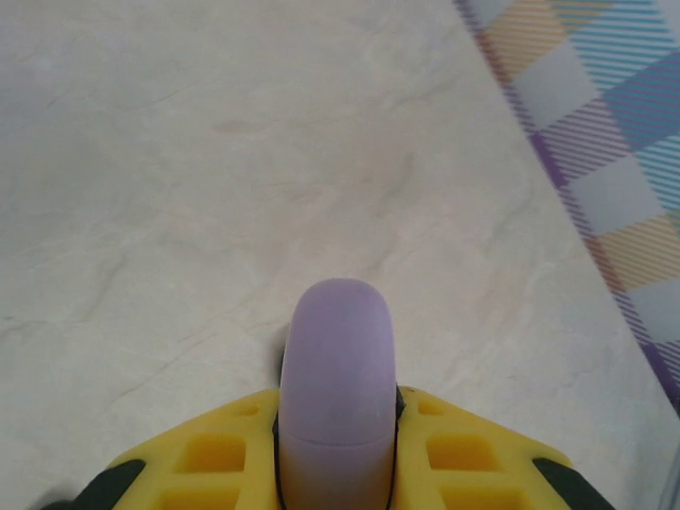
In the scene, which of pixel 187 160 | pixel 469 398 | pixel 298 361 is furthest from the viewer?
pixel 469 398

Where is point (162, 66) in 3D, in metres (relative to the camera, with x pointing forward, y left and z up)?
(0.292, 0.121, 0.134)

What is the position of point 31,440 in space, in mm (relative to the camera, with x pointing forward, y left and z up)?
(193, 141, -86)

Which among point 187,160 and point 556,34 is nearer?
point 187,160

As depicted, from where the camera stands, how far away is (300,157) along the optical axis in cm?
33.3

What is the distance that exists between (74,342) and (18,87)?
15.1cm

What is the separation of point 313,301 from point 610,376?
536 mm

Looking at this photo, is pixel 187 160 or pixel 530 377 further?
pixel 530 377

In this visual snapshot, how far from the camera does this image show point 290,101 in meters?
0.347

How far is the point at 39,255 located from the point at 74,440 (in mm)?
96

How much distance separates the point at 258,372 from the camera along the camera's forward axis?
10.27 inches

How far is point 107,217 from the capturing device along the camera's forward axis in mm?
241

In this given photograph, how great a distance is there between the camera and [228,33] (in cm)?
33.4

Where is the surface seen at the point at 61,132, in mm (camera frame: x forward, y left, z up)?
(242, 160, 73)

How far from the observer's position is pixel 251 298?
274mm

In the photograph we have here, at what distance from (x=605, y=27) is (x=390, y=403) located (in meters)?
0.643

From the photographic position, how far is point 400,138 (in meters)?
0.409

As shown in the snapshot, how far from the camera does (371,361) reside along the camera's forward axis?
0.066 metres

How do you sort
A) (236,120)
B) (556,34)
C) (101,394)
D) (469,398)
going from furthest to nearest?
(556,34), (469,398), (236,120), (101,394)

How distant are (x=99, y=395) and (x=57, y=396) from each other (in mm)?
18

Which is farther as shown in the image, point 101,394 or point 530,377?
point 530,377

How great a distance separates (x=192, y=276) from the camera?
0.257 m

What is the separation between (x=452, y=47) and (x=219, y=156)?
37.9cm
